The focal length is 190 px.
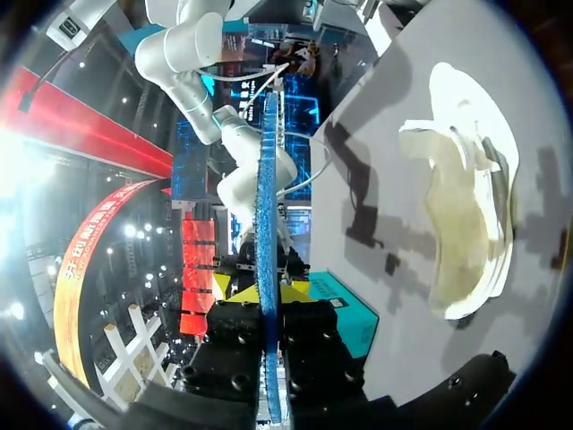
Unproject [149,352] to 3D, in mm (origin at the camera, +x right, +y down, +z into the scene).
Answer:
(-3412, 3610, 3042)

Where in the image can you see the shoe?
(465, 206)

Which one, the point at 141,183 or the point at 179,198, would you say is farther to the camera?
the point at 141,183

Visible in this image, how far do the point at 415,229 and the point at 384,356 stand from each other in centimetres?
29.6

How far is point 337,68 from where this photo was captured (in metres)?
1.81

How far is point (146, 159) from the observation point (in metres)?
3.36

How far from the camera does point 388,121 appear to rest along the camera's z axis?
0.33 m

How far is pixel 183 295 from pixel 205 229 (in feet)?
7.38

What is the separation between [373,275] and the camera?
1.316 feet

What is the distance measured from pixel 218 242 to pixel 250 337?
5.46m

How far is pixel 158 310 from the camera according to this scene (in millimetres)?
4144

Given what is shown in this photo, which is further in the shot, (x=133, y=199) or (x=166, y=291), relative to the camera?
(x=166, y=291)

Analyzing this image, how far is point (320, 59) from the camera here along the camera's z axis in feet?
7.37

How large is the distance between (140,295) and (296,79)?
19.232 ft

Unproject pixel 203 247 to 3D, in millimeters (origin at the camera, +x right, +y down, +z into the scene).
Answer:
(-2195, 948, 5066)

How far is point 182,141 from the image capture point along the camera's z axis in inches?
90.91

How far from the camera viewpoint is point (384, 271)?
359 mm

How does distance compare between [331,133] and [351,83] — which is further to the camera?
[351,83]
